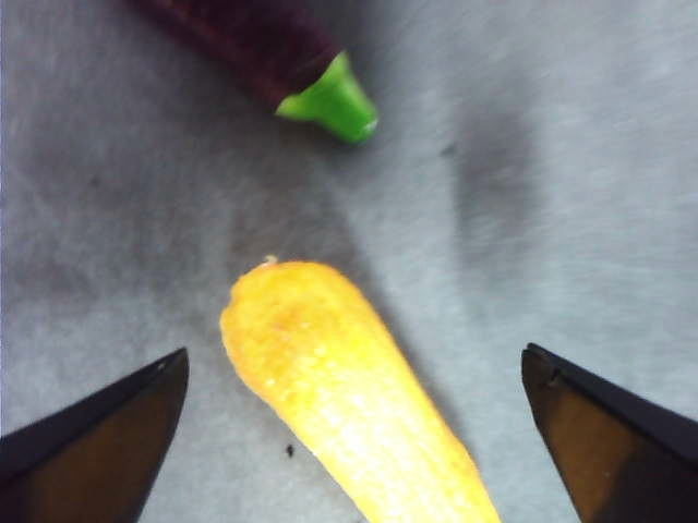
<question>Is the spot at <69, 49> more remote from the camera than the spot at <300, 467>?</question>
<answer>no</answer>
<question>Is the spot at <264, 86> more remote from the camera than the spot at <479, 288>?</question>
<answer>no</answer>
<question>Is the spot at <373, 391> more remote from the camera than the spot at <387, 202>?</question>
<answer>no</answer>
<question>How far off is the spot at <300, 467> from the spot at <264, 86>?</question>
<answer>around 13.1 centimeters</answer>
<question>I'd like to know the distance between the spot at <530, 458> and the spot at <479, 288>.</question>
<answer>around 7.3 centimeters</answer>
